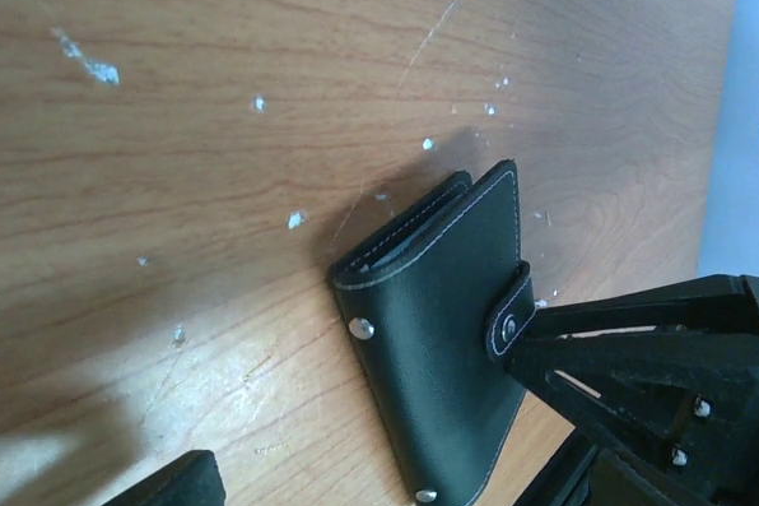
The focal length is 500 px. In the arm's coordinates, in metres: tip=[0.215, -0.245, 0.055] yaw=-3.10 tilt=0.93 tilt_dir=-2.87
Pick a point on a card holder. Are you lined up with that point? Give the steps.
Card holder: at (433, 291)
Spot straight below the gripper: (258, 413)
Gap right in the image ≈ 0.047 m
Gap up in the image ≈ 0.024 m
Image right, in the arm's axes = (cos(yaw), sin(yaw)) = (cos(-3.10), sin(-3.10)) = (-0.999, -0.042)
Image up, in the arm's axes = (-sin(yaw), cos(yaw)) = (0.042, -0.999)
Move = gap right * image right + gap up * image up = 0.047 * (-0.999, -0.042) + 0.024 * (0.042, -0.999) = (-0.046, -0.026) m
Goal = tip + move = (0.215, -0.245) + (-0.046, -0.026) = (0.169, -0.271) m
Length of the move = sqrt((-0.046)^2 + (-0.026)^2) = 0.053 m
Lined up (within 0.02 m)? 0.053 >= 0.02, so no
